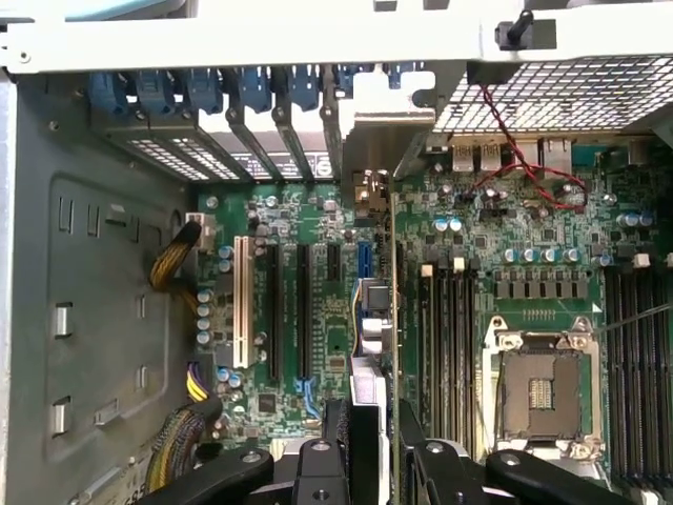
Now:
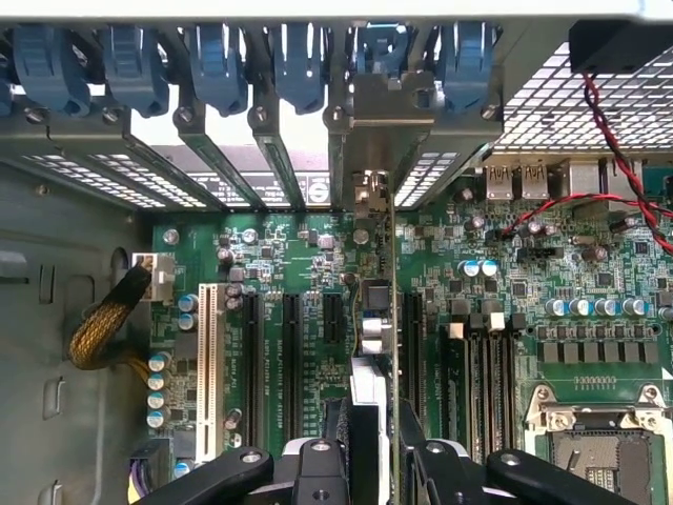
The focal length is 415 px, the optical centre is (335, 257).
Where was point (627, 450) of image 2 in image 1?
[561, 365]
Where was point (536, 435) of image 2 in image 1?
[492, 353]
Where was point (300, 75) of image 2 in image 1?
[303, 87]
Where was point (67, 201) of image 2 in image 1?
[145, 173]
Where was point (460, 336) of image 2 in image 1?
[429, 274]
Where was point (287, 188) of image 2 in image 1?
[300, 165]
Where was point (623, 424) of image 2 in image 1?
[558, 345]
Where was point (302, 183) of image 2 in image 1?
[311, 160]
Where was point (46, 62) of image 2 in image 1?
[154, 84]
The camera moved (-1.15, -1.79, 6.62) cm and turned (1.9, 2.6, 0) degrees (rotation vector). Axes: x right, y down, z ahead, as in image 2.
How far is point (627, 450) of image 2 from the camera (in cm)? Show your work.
Match in image 1: (561, 365)
Lens distortion: small
With the camera's turn undone = (561, 365) rotated by (-1.9, -2.6, 0) degrees = (539, 377)
Disparity in x = 539 - 627 = -88 px
Pixels from centre = 539 - 335 = 204 px
Depth = (focal length × move right - pixels from centre × move ahead) / disparity = (415 × (-1.15) - 204 × 6.62) / (-88) = (-477.25 - 1350.48) / (-88) = -1827.73 / (-88) = 20.8 cm
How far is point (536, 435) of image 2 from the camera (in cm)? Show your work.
Match in image 1: (492, 353)
Lens distortion: small
With the camera's turn undone = (492, 353) rotated by (-1.9, -2.6, 0) degrees = (472, 366)
Disparity in y = 366 - 435 = -69 px
Pixels from centre = 366 - 257 = 109 px
Depth = (focal length × move down - pixels from centre × move ahead) / disparity = (415 × (-1.79) - 109 × 6.62) / (-69) = (-742.85 - 721.58) / (-69) = -1464.43 / (-69) = 21.2 cm
